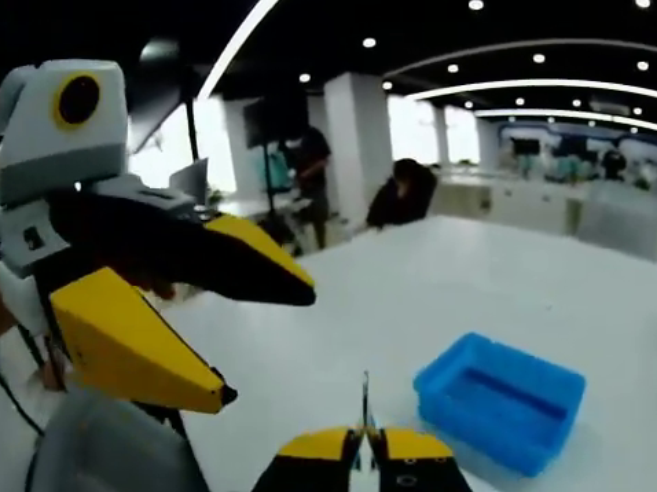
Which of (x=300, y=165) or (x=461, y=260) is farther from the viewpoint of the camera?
(x=300, y=165)

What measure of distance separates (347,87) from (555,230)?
3347 millimetres

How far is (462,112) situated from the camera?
5391mm

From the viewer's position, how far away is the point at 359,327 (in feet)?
1.584

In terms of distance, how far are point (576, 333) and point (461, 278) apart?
299 mm

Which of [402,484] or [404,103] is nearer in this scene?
[402,484]

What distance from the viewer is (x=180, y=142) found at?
3.860 metres

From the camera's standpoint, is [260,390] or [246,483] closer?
[246,483]

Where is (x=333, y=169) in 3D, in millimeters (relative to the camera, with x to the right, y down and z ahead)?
(59, -1251, 4668)

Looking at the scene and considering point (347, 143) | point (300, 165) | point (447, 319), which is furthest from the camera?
point (347, 143)

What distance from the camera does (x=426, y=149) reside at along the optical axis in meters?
5.577

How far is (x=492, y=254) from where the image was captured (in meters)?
0.710

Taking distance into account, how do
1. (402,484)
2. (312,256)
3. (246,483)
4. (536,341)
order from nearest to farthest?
(402,484)
(246,483)
(536,341)
(312,256)

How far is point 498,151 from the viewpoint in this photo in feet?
16.819

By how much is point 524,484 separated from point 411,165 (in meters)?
1.790

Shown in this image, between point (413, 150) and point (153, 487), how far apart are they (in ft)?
19.312

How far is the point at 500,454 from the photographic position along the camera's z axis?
18.7 cm

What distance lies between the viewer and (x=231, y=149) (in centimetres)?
435.0

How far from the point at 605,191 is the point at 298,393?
5.312 ft

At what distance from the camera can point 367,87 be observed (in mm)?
3922

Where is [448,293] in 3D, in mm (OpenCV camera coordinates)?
(242, 93, 546)

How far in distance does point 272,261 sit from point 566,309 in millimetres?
547

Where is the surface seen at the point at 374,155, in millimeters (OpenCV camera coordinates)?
(670, -1388, 4274)
